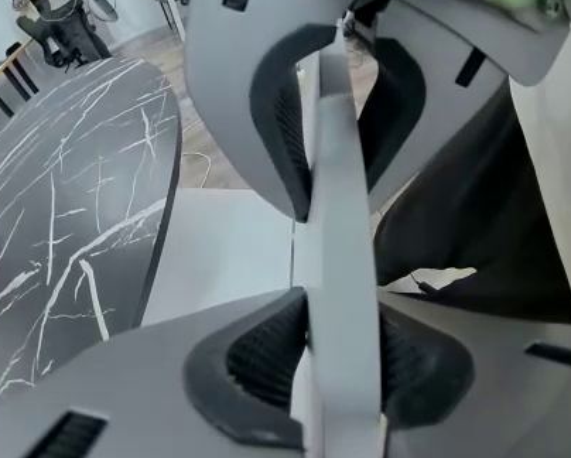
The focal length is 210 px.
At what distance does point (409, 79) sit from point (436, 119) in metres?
0.021

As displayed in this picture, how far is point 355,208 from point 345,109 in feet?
0.187

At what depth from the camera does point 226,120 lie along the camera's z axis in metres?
0.078

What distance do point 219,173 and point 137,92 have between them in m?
0.764

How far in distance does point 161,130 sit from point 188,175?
87.7 cm

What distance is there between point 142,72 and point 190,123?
3.210 ft

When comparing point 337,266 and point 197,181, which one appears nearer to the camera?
point 337,266

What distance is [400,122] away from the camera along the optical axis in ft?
0.245

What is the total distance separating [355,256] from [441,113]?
0.069 m

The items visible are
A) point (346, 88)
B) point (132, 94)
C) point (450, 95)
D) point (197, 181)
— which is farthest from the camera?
point (197, 181)

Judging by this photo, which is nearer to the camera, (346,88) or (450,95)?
(450,95)

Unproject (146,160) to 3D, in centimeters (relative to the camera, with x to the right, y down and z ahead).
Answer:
(-17.6, -7.8, 24.0)

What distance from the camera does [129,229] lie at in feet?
0.697

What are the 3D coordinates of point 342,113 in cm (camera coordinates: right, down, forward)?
(2.8, -5.8, 9.4)

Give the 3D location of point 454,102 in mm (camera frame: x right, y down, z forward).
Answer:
(69, -50, 61)

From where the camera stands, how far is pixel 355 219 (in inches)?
2.82

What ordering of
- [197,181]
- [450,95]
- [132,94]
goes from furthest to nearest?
1. [197,181]
2. [132,94]
3. [450,95]

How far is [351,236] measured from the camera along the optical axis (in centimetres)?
7.1

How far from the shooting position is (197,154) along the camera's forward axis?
1.096 metres

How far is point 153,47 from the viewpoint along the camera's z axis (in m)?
1.616

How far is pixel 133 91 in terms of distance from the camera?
292mm

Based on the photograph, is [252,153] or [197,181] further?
[197,181]

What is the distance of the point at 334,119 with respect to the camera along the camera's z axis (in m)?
0.089
